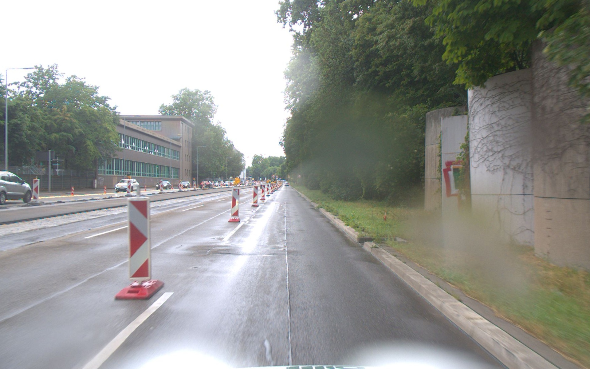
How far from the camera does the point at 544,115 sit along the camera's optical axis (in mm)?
9592

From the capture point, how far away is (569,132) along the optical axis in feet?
29.0

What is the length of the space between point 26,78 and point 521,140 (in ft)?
201

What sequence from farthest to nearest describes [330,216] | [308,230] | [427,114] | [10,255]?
[427,114] → [330,216] → [308,230] → [10,255]

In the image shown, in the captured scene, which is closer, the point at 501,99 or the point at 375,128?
the point at 501,99

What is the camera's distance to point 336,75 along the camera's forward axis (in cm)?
3392

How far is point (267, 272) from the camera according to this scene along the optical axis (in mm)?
8310

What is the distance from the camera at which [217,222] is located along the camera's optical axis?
1886 centimetres

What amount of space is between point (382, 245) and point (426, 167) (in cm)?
1335

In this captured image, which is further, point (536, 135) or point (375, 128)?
point (375, 128)

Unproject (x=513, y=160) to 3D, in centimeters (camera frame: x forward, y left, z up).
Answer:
(1280, -551, 53)

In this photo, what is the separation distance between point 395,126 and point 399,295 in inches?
752

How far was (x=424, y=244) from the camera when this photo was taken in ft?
36.9

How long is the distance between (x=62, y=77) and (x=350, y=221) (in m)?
53.1

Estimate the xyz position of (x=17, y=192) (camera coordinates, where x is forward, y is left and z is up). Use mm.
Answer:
(25824, 14713, -546)

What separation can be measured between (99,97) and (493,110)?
64.7m

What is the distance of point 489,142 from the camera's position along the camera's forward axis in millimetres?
13550

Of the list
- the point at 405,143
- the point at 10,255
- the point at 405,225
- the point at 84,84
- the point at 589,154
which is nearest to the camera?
the point at 589,154

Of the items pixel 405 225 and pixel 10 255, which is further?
pixel 405 225

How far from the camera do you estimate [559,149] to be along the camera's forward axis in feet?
29.9

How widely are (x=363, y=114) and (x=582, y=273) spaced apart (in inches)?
947

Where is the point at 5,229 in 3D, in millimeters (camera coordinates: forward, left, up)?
(14508, 8592, -1328)

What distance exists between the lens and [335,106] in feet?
115
